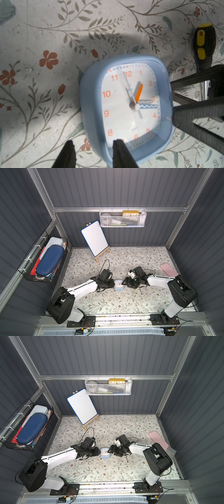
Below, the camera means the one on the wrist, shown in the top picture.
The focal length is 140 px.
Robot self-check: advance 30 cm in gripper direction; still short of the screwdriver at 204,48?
no
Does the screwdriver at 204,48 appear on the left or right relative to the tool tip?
right
